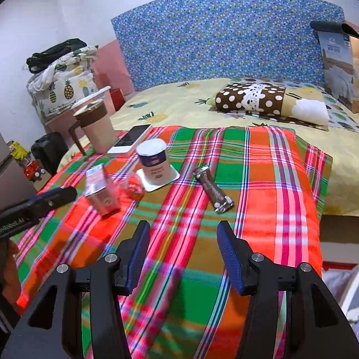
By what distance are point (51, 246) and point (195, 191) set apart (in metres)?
0.274

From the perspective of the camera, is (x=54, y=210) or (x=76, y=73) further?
(x=76, y=73)

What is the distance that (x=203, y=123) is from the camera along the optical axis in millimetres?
621

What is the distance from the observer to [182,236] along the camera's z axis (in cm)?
20.2

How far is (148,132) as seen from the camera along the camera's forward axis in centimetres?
44.4

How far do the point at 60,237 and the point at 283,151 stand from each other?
1.433 feet

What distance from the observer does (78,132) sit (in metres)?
0.989

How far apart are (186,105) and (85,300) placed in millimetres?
878

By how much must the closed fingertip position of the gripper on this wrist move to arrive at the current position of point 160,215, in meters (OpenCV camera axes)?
(-0.028, 0.011, 0.106)

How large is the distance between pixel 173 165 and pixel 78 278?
0.867 ft

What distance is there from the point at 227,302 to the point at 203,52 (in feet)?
4.600

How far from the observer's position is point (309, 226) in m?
0.158

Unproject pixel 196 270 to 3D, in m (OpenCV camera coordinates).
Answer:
(0.018, 0.098, 0.165)

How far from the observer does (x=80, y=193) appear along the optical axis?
12.41 inches

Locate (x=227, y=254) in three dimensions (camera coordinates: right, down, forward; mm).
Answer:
(28, 44, 91)

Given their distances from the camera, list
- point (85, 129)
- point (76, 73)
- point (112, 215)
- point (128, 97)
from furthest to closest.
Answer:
point (128, 97)
point (76, 73)
point (85, 129)
point (112, 215)

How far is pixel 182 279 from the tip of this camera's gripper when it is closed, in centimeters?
7.5

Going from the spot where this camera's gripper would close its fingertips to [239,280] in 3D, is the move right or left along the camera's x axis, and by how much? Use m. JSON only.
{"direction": "right", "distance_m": 0.026}

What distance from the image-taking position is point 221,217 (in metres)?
0.208

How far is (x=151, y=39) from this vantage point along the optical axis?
1018 mm

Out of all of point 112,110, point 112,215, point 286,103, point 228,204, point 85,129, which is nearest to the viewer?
point 228,204

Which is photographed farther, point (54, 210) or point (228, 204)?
point (54, 210)

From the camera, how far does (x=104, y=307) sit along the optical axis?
46mm

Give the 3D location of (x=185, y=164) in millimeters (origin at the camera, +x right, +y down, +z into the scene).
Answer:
(10, -28, 306)

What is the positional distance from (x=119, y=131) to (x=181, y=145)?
0.289 meters

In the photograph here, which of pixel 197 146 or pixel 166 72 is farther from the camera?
pixel 166 72

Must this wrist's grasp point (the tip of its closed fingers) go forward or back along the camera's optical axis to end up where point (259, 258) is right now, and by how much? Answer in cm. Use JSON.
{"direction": "back", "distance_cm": 5.5}
